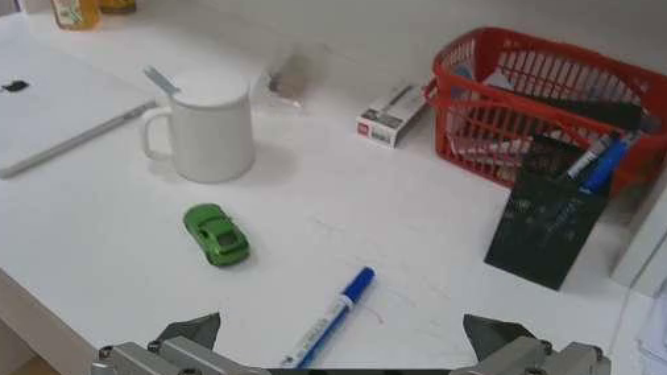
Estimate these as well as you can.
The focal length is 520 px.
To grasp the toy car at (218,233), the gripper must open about 38 mm.
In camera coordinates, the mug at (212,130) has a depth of 520 mm.
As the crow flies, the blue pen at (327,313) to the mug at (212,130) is 221 mm.
